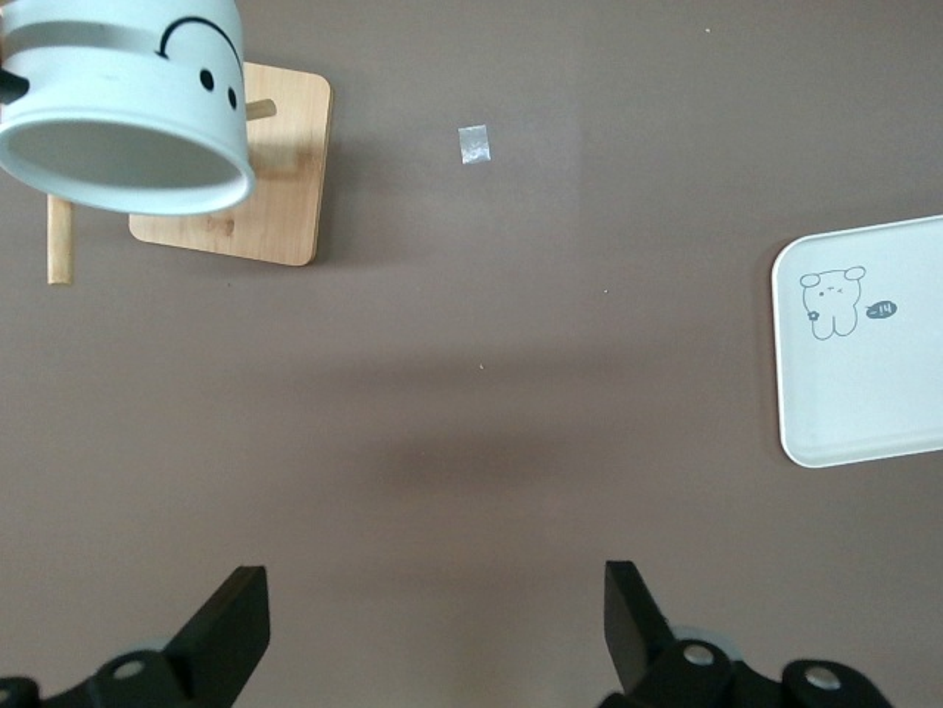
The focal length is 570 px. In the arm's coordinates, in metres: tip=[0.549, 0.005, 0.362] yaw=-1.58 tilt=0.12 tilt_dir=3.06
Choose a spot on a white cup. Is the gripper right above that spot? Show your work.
White cup: pixel (123, 118)
Going straight down, the gripper lands at: (468, 344)
Offset right in the image ~ -0.117 m
Offset up in the image ~ 0.140 m
Image right, in the arm's axes = (cos(yaw), sin(yaw)) = (cos(-1.58), sin(-1.58)) = (-0.009, -1.000)
Image up, in the arm's axes = (-sin(yaw), cos(yaw)) = (1.000, -0.009)
Move = offset right * image right + offset up * image up = -0.117 * (-0.009, -1.000) + 0.140 * (1.000, -0.009) = (0.141, 0.116) m
Target = tip + move = (0.549, 0.005) + (0.141, 0.116) = (0.690, 0.121) m
Length of the move = sqrt(0.141**2 + 0.116**2) = 0.183 m
Lined up (within 0.02 m)? 0.183 >= 0.02, so no
